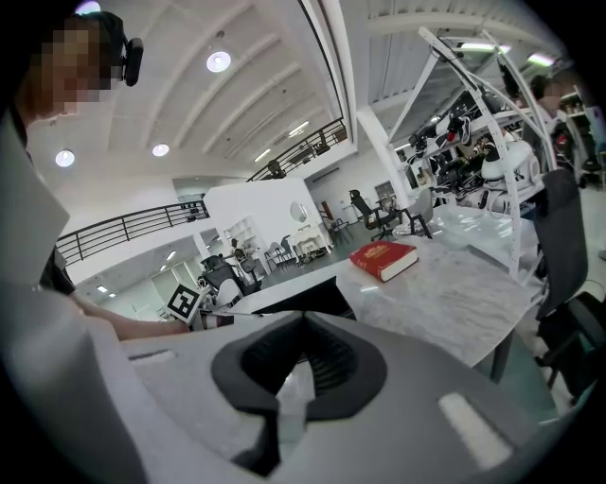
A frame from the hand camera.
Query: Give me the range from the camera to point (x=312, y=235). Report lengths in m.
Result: 3.64
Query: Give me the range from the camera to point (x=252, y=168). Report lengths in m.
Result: 8.27
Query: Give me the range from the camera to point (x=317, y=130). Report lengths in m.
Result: 4.34
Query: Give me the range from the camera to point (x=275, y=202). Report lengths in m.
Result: 4.05
